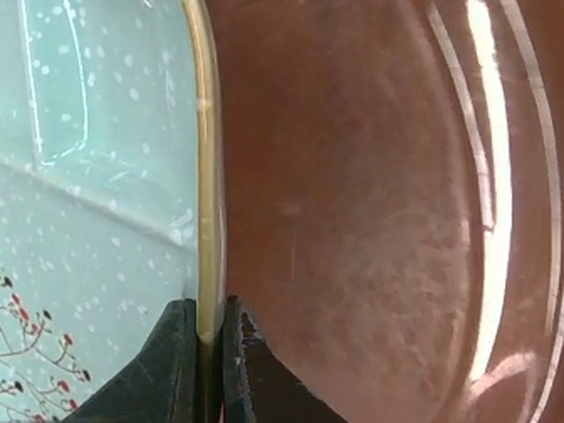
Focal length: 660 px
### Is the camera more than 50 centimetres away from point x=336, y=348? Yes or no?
no

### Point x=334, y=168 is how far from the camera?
26 centimetres

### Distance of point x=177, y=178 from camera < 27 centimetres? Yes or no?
yes

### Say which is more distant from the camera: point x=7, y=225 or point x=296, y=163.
point x=296, y=163

